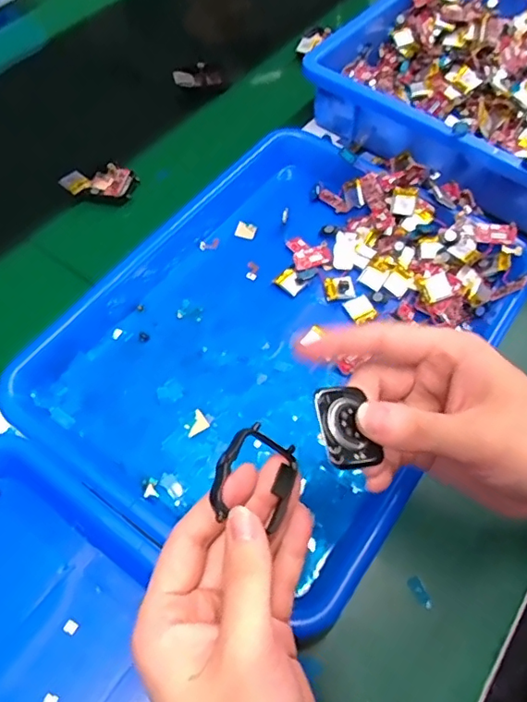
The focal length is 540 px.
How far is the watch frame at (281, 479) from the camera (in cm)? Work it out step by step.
Edge pixels: (255, 423), (224, 520)
True size ≈ 4.8 cm
Size in the image = √((255 − 224)² + (520 − 423)²) = 102 px
Distance from the camera = focal length × true size / size in the image = 540 × 4.8 / 102 = 25.4 cm
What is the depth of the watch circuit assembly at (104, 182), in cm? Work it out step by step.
Edge pixels: (61, 177), (136, 186)
True size ≈ 6.5 cm
Size in the image = √((136 − 61)² + (186 − 177)²) = 76 px
Distance from the camera = focal length × true size / size in the image = 540 × 6.5 / 76 = 46.2 cm
